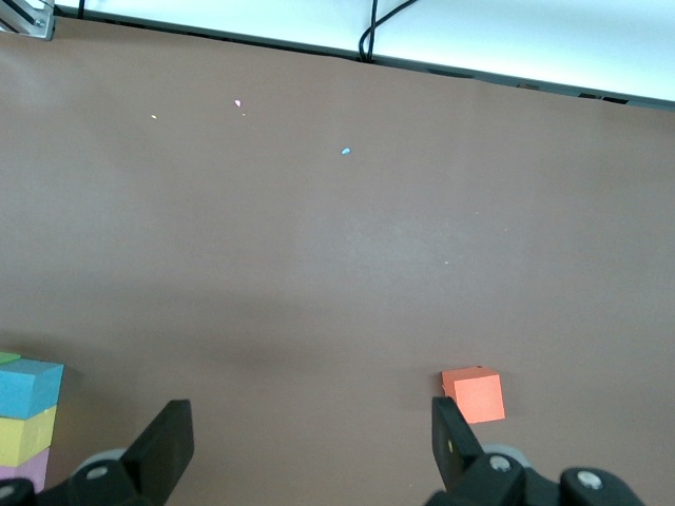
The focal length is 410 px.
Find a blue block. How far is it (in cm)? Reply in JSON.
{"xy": [29, 382], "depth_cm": 52.2}
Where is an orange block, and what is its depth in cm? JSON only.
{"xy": [475, 387], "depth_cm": 53.1}
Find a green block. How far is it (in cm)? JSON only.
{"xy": [5, 357], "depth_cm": 56.3}
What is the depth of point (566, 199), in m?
0.602
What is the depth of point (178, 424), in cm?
13.6
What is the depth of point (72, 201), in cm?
59.2
